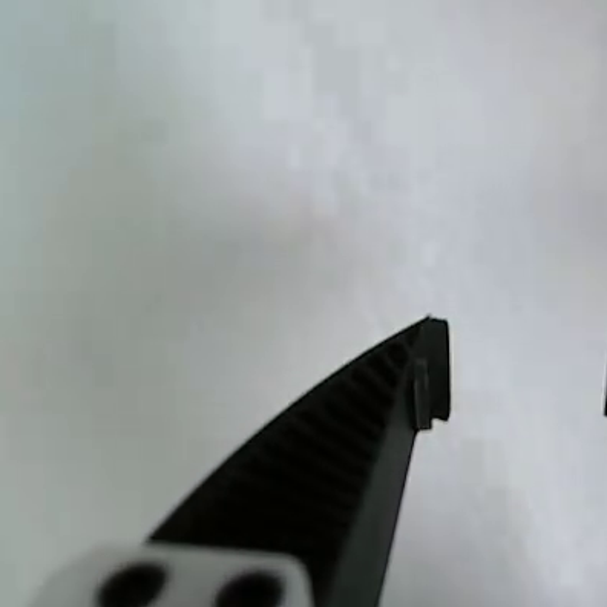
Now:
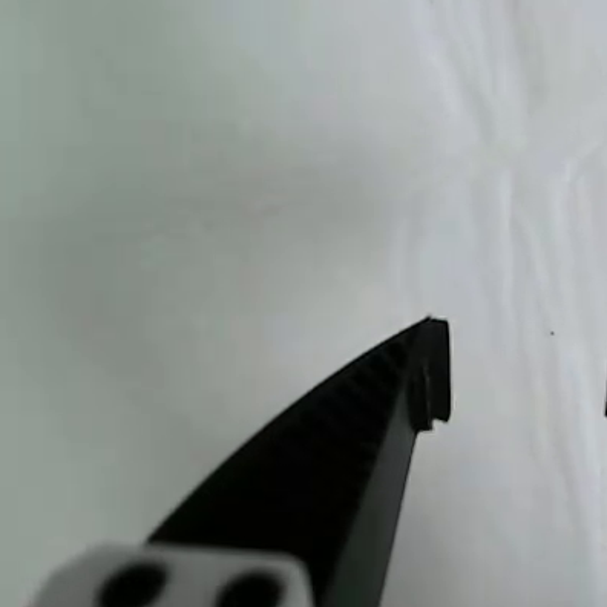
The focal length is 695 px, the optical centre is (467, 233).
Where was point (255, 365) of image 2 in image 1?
[226, 438]
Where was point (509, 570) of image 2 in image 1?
[471, 579]
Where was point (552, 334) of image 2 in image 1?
[463, 368]
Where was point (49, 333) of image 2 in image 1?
[56, 440]
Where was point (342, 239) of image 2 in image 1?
[277, 319]
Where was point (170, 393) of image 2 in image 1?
[162, 474]
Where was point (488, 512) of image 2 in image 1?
[443, 531]
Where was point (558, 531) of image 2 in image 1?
[504, 536]
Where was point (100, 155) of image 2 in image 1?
[71, 285]
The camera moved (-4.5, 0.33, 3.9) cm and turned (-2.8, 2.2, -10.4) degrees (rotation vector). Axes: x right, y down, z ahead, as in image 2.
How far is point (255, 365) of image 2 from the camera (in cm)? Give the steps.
In image 1: (226, 438)
Lens distortion: small
Without the rotation = (226, 438) rotated by (2.8, -2.2, 10.4) degrees = (168, 355)
Shift in x = 168 - 255 = -87 px
Pixels from centre = 168 - 467 = -299 px
Depth = (focal length * move right - pixels from centre * move ahead) / shift = (695 * (-4.5) - (-299) * 3.9) / (-87) = (-3127.5 - (-1166.1)) / (-87) = -1961.4 / (-87) = 22.5 cm
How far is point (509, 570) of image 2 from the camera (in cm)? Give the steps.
In image 1: (471, 579)
Lens distortion: small
Without the rotation = (471, 579) rotated by (2.8, -2.2, 10.4) degrees = (386, 531)
Shift in x = 386 - 509 = -123 px
Pixels from centre = 386 - 467 = -81 px
Depth = (focal length * move right - pixels from centre * move ahead) / shift = (695 * (-4.5) - (-81) * 3.9) / (-123) = (-3127.5 - (-315.9)) / (-123) = -2811.6 / (-123) = 22.9 cm
